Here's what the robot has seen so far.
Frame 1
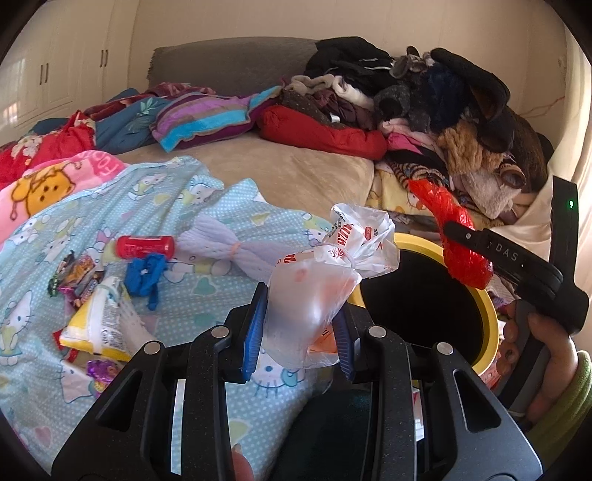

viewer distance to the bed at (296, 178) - 55.1 centimeters
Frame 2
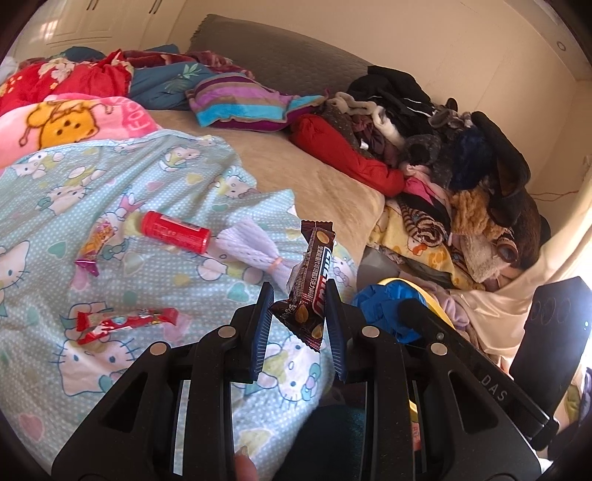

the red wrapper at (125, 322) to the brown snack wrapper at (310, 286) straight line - 17.2 centimeters
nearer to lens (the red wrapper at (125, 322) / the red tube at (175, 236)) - The red wrapper
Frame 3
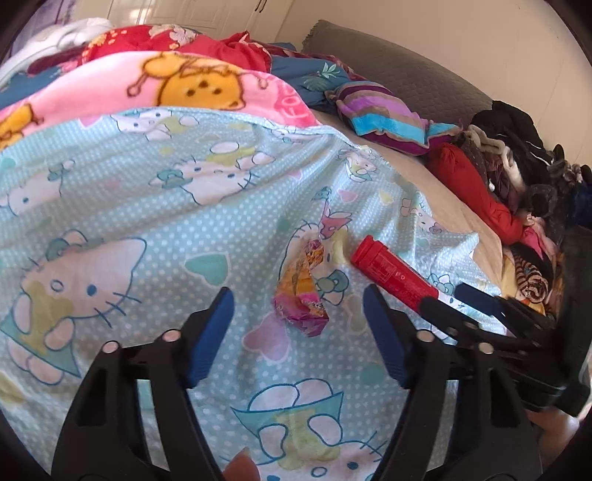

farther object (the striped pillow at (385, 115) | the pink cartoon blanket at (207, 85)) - The striped pillow
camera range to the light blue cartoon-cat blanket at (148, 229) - 13.0 centimeters
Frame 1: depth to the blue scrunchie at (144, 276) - 21.4 centimeters
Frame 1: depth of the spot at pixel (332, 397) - 18.0 centimeters
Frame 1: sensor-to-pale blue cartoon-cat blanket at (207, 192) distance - 40.9 centimeters
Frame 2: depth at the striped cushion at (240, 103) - 61.8 centimeters
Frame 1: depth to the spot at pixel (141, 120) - 64.1 centimeters
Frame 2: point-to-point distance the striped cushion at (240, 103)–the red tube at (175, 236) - 55.9 centimeters
